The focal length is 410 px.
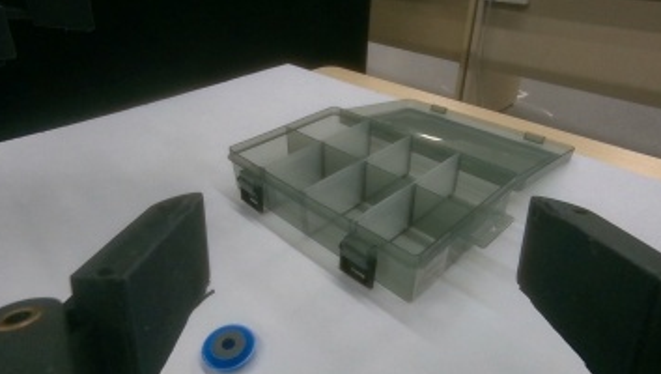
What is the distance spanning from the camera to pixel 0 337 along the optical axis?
54mm

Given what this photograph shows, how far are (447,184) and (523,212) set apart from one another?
6.8cm

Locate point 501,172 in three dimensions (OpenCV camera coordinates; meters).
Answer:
(0.132, -0.011, 0.314)

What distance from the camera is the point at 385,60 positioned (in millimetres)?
2579

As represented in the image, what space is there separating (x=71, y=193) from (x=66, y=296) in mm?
139

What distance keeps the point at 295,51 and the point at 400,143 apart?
76.9 cm

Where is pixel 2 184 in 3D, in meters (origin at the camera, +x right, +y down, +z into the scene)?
(-0.312, -0.003, 0.379)

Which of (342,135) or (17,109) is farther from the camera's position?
(17,109)

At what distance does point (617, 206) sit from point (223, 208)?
1.087 feet

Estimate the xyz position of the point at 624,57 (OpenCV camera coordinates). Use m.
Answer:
(0.870, -0.384, 1.202)

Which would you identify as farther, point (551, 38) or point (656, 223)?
point (551, 38)

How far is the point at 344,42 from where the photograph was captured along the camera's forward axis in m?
1.192

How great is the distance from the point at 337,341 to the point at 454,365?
0.065 m

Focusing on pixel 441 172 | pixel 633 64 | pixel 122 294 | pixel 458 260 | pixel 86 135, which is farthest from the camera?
pixel 633 64

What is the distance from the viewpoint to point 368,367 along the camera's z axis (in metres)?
0.216

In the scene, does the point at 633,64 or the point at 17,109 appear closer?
the point at 17,109

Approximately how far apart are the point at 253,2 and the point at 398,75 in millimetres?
1793

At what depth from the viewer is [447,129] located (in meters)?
0.456

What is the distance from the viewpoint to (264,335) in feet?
0.768

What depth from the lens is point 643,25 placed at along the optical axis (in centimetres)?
114.2

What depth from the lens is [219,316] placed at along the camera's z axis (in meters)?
0.246

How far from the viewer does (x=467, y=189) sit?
0.339 metres

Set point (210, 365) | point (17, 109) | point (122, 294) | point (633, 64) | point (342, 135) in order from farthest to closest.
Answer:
point (633, 64)
point (17, 109)
point (342, 135)
point (210, 365)
point (122, 294)
